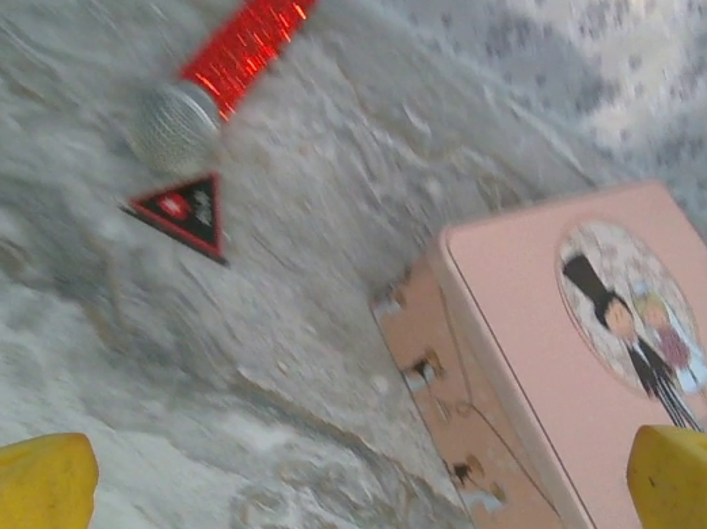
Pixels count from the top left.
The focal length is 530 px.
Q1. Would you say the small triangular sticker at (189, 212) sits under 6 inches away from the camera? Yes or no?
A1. no

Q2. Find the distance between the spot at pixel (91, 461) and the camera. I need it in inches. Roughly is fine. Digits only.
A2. 4

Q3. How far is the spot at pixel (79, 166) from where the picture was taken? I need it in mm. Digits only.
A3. 293

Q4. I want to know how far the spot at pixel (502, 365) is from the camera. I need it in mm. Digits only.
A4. 258

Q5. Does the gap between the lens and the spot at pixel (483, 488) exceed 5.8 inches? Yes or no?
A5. yes

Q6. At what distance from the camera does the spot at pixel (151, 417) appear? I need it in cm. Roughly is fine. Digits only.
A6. 25

